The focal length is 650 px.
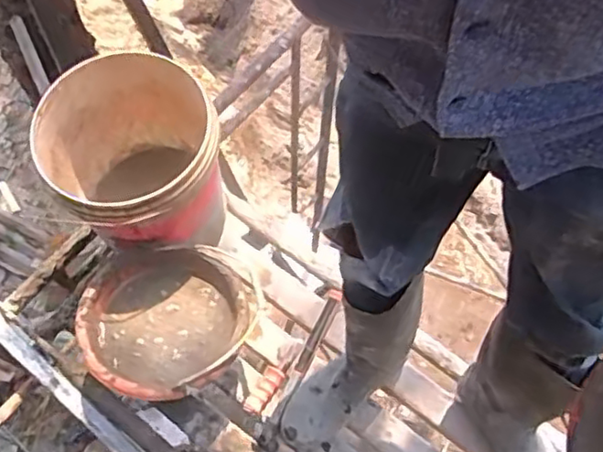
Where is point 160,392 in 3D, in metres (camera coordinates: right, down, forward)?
(-0.234, 0.276, 1.074)

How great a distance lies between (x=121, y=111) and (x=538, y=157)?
93.2 cm

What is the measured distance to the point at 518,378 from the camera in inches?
40.72

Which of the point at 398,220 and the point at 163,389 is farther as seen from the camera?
the point at 163,389

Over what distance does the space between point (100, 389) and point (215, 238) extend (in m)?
0.380

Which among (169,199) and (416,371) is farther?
(416,371)

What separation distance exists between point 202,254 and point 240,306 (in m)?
0.120

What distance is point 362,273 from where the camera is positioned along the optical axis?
0.895 metres

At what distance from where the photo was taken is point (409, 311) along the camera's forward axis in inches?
41.64

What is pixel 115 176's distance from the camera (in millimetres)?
1375

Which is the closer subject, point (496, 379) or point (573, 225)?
point (573, 225)

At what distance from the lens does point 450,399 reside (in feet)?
4.212

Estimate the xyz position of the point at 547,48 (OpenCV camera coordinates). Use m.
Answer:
(0.119, -0.086, 0.323)

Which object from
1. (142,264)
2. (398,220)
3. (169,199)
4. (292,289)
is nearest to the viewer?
(398,220)

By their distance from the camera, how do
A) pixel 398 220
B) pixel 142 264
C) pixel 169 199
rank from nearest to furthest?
pixel 398 220 < pixel 169 199 < pixel 142 264

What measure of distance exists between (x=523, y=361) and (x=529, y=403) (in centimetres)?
7.9

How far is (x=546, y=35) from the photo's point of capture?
12.19 inches

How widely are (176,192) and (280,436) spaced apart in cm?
48.4

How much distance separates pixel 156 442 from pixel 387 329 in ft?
1.686

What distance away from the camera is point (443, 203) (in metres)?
0.828

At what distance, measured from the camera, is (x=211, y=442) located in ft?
4.013

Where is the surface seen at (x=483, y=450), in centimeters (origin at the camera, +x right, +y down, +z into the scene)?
(33.2, 41.1, 121.3)

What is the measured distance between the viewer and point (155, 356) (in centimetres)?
113.5
